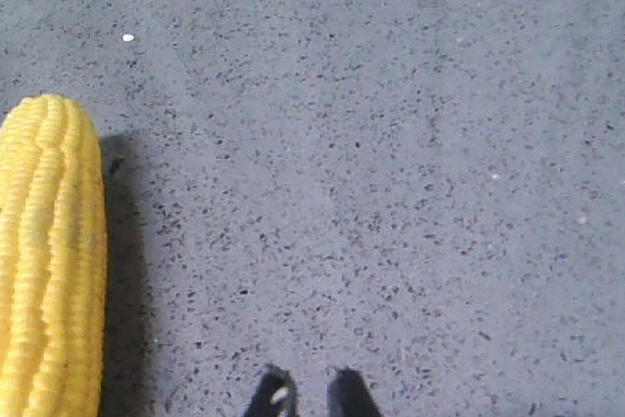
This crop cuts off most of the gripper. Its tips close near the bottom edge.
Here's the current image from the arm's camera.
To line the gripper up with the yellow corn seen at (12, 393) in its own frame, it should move 8.4 cm left and 3.4 cm down.
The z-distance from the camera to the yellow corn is 18.4 cm.
